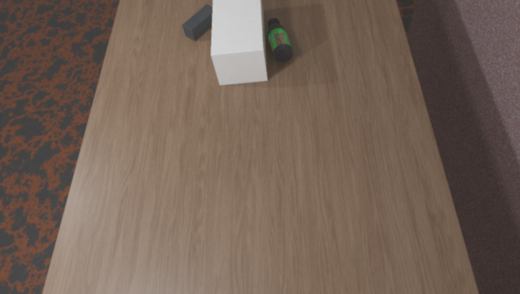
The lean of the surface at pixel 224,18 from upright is 90 deg.
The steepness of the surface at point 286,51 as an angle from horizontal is 89 deg.
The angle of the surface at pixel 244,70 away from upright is 0 deg.
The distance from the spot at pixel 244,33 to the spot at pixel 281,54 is 103 mm.
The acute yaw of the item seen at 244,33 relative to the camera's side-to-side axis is 88 deg.
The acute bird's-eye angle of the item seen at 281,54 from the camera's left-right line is 78 deg.
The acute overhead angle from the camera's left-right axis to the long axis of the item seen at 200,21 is 51 deg.
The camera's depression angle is 58 deg.
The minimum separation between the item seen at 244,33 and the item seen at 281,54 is 8 mm.
